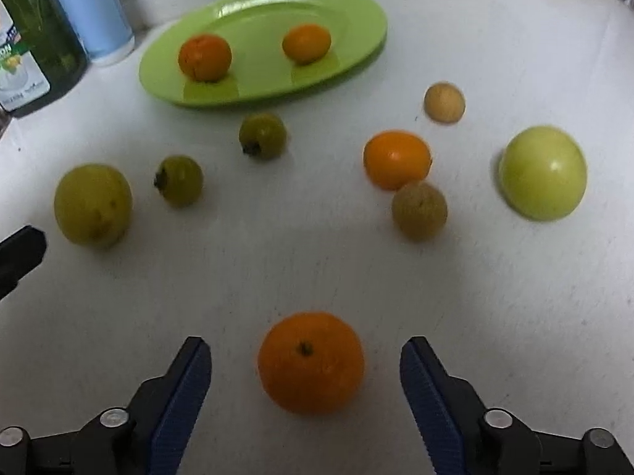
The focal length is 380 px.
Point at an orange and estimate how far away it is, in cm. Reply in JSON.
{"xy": [312, 363], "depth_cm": 12.5}
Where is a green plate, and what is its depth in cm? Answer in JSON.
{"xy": [254, 20], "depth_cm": 33.7}
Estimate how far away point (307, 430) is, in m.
0.143
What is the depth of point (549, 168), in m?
0.152
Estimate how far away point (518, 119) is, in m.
0.222
